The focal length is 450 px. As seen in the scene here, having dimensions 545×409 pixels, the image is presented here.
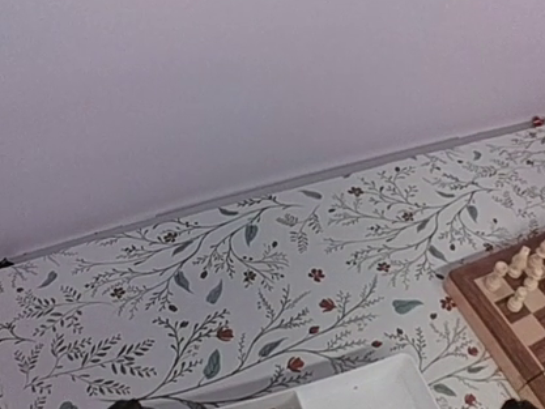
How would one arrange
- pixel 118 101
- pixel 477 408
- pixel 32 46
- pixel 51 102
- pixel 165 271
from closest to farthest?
pixel 477 408
pixel 32 46
pixel 51 102
pixel 118 101
pixel 165 271

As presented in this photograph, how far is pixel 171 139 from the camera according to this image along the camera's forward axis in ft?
1.641

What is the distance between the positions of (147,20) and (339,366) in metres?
0.377

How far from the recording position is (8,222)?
476 mm

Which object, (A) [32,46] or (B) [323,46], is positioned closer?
(A) [32,46]

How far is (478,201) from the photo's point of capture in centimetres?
54.6

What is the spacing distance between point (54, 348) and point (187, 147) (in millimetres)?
268

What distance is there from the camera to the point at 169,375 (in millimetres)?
383

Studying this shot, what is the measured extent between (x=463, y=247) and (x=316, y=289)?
0.607 ft

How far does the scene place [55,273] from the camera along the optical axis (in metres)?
0.470

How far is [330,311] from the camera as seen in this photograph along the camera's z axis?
43.2 centimetres

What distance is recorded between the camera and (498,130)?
2.260 feet

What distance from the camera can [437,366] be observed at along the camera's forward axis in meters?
0.379

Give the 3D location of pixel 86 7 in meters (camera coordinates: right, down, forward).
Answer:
(-0.179, -0.184, 0.371)

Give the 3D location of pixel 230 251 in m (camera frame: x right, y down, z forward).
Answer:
(-0.047, 0.052, 0.492)

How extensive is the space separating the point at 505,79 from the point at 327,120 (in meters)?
0.332

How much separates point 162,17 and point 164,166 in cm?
17.9

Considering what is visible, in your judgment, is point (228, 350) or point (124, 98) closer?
point (228, 350)

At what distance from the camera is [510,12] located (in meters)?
0.553

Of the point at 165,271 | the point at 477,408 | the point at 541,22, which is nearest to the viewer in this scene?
the point at 477,408

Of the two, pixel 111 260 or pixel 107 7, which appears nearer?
pixel 107 7

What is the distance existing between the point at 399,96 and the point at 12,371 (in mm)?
577

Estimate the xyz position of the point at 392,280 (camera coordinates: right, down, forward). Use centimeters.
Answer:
(12.7, 8.1, 45.8)
